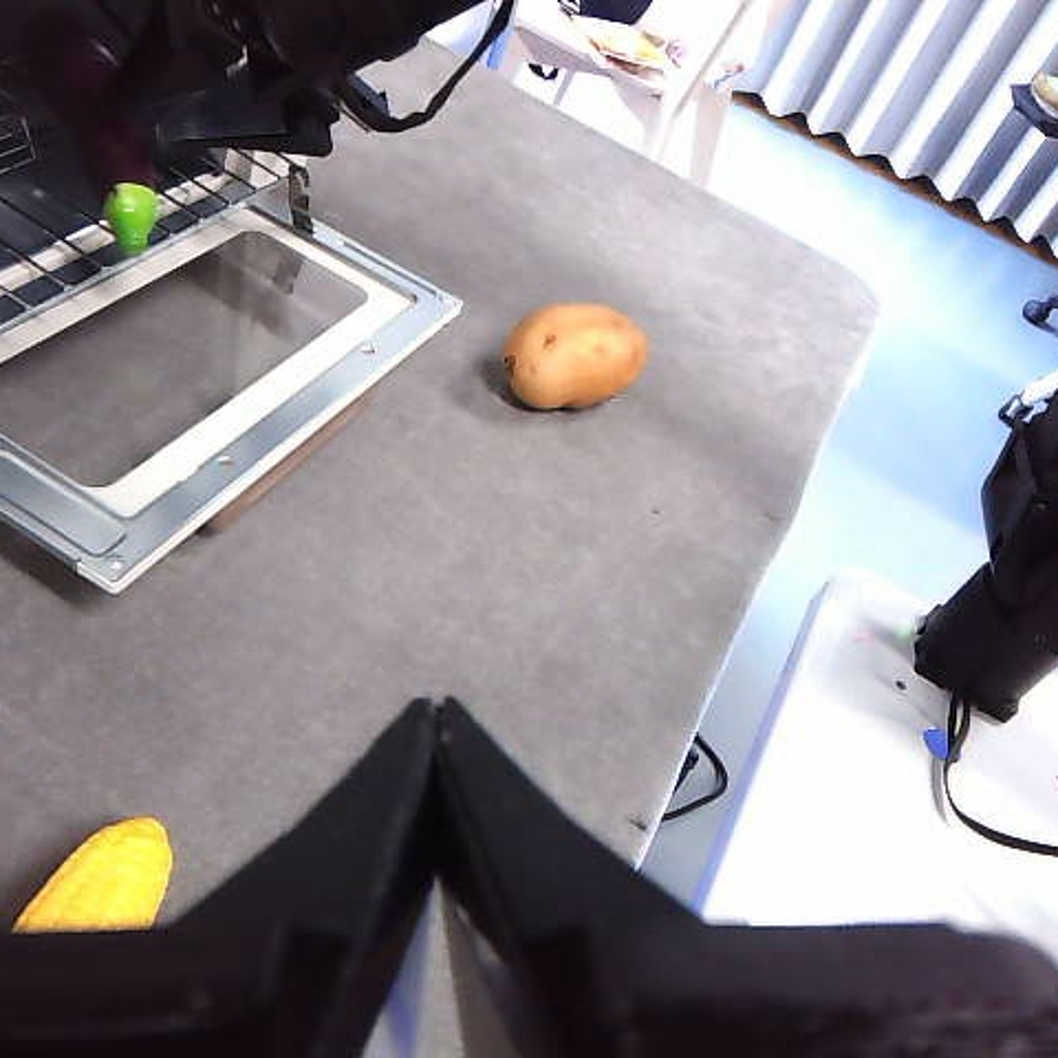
After rotating the frame by 180°, which direction from the eggplant, left or right, would you look to find the brown potato? Left
If the brown potato drifted to the right in the image and the eggplant didn't move, would the two get closer horizontally? No
